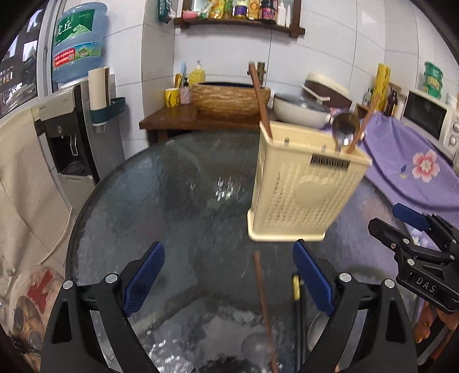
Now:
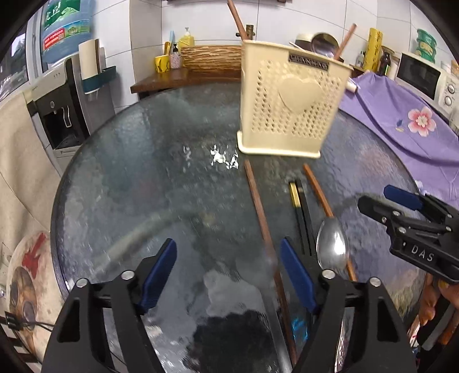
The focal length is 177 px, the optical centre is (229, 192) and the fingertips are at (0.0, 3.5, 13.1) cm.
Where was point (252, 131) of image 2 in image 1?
[264, 221]
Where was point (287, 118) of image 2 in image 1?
[299, 211]
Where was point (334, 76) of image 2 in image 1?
[351, 172]
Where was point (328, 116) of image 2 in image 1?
[338, 205]
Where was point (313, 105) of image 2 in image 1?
[326, 199]
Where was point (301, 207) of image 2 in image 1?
[299, 300]
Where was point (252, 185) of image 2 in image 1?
[259, 275]
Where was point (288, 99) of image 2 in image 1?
[303, 196]
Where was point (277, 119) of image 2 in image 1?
[290, 212]
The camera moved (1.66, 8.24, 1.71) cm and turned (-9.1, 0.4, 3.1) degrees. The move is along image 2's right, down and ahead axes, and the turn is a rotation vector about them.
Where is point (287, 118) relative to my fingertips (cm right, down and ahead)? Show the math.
Same point in image 1: (299, 211)
Lens distortion: too large to triangulate
Estimated depth ≈ 20.9 cm
Right of the camera ≈ 7.7 cm
Down from the camera ≈ -9.8 cm
From the fingertips = (right, down, depth) - fingertips = (7.7, -9.8, 20.9) - (0.0, 3.5, 13.1) = (7.7, -13.3, 7.8) cm
Would the fingertips close on that exact spot? no
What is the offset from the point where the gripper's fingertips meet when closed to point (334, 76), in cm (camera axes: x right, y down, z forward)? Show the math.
Same point in image 1: (351, 172)
Lens distortion: too large to triangulate
Estimated depth ≈ 15.2 cm
Right of the camera ≈ 12.9 cm
Down from the camera ≈ -14.3 cm
From the fingertips = (right, down, depth) - fingertips = (12.9, -14.3, 15.2) - (0.0, 3.5, 13.1) = (12.9, -17.8, 2.1) cm
Would the fingertips close on that exact spot? no
